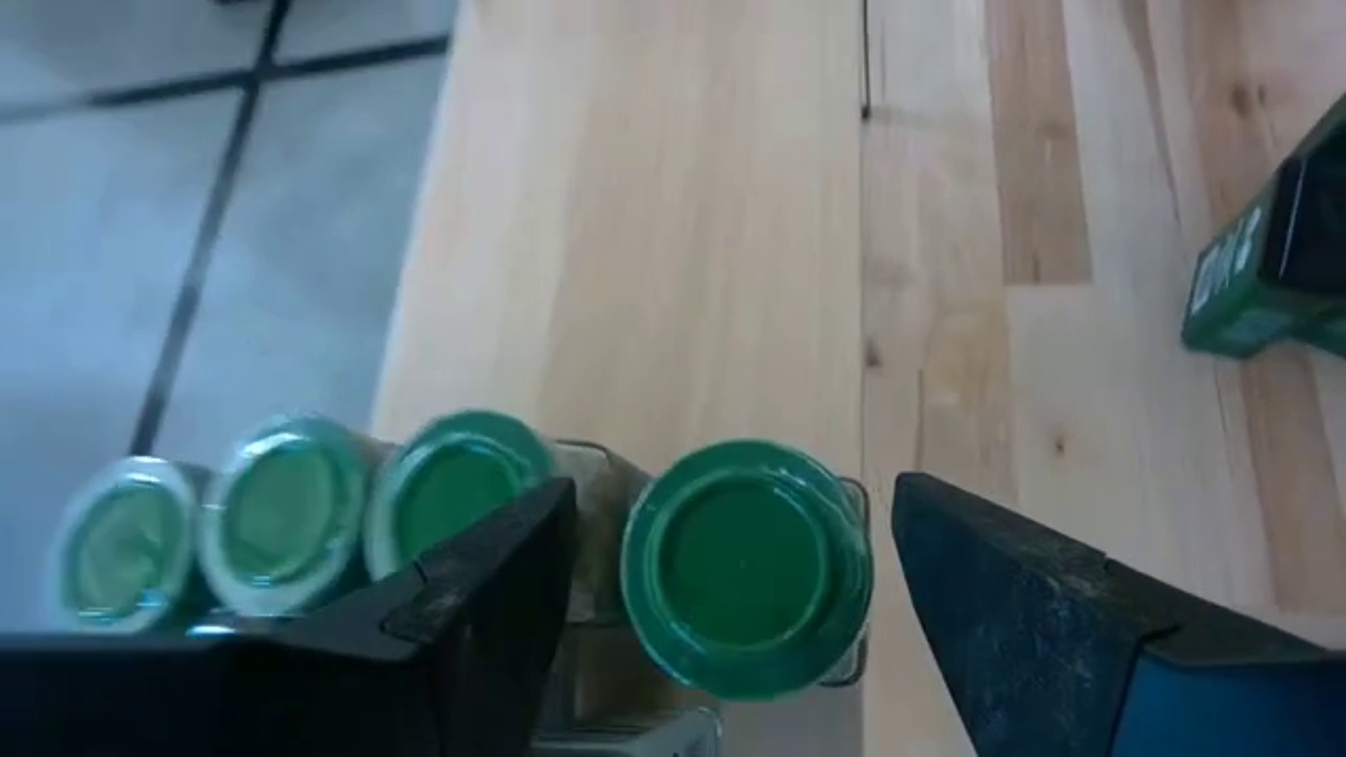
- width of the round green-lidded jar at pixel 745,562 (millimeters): 43
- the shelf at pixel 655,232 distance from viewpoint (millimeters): 266
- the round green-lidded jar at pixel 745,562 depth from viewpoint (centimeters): 11.3
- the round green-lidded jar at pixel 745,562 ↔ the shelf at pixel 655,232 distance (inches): 7.0
